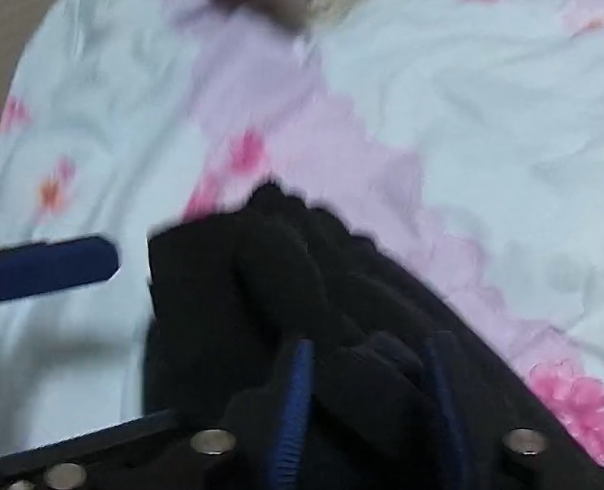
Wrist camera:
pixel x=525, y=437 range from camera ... 3.0 inches
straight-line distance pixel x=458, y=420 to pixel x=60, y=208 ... 13.2 inches
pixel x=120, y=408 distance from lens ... 7.8 inches
